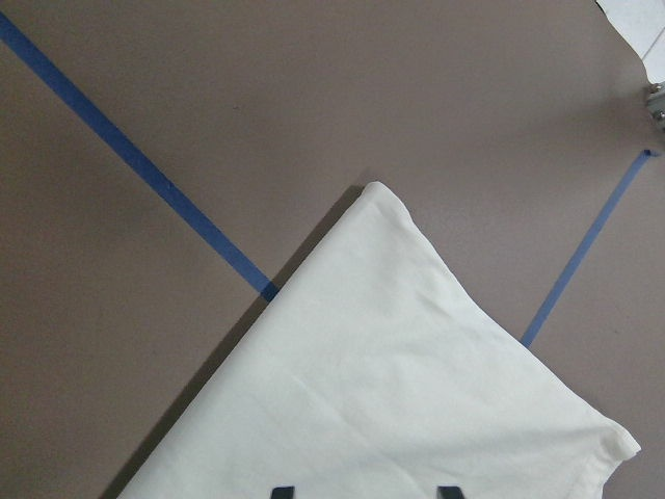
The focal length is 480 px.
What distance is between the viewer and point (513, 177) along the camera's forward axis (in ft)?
1.23

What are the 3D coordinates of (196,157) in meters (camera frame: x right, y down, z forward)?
(-0.078, -0.054, 0.276)

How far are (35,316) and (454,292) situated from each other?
0.838ft

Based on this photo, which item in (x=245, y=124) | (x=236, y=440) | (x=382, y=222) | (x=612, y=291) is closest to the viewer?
(x=236, y=440)

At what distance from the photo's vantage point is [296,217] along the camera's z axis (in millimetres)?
298

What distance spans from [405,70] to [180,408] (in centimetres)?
26.4

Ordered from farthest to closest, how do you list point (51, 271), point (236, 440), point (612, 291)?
point (612, 291), point (236, 440), point (51, 271)

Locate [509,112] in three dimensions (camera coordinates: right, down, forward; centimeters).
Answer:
(13.9, -11.0, 38.0)

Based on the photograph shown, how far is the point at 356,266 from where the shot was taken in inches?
12.29

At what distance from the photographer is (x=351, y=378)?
0.30 metres

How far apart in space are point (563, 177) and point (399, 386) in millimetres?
224

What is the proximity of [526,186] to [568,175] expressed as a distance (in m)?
0.05

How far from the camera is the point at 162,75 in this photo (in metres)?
0.27

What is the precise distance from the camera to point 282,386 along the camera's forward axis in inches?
11.16

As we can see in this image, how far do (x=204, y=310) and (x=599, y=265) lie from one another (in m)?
0.33

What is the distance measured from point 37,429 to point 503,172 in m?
0.34

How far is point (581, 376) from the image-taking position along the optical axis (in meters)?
0.39

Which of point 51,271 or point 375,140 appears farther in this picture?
point 375,140

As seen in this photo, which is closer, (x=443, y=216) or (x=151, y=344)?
(x=151, y=344)

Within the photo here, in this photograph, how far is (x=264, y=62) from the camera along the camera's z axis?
0.980 feet

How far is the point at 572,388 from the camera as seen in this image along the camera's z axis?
383 mm

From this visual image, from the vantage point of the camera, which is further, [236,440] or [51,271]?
[236,440]

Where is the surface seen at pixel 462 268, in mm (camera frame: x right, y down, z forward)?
(93, 12, 348)
